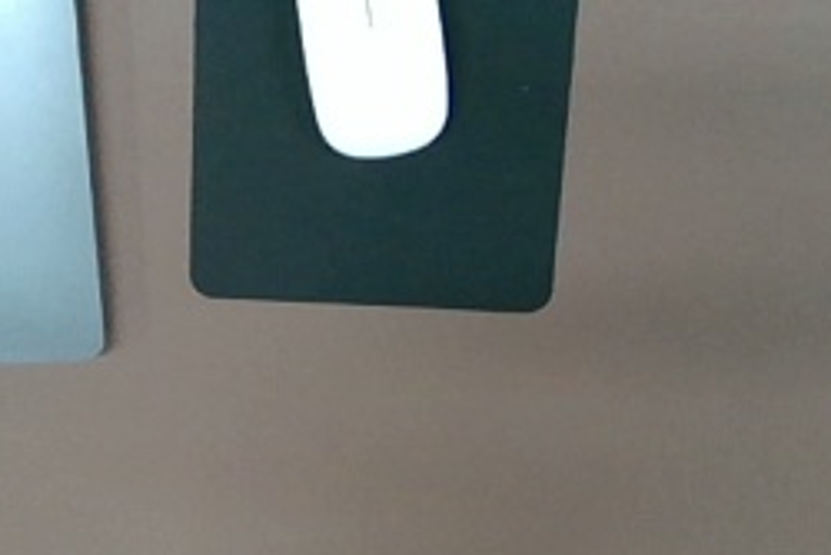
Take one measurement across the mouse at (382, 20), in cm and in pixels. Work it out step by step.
Physical span ≈ 5.8 cm
Edges: (299, 30), (441, 13)
Span in the image = √((441 − 299)² + (30 − 13)²) = 143 px
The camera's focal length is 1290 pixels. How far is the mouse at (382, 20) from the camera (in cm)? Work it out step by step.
Depth = focal length × physical span ÷ span in the image = 1290 × 5.8 ÷ 143 = 52.3 cm
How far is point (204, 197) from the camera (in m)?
0.574
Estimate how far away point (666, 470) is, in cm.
61.2
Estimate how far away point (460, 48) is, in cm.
55.8
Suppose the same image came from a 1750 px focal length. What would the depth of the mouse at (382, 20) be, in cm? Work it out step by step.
Depth = focal length × physical span ÷ span in the image = 1750 × 5.8 ÷ 143 = 71.0 cm
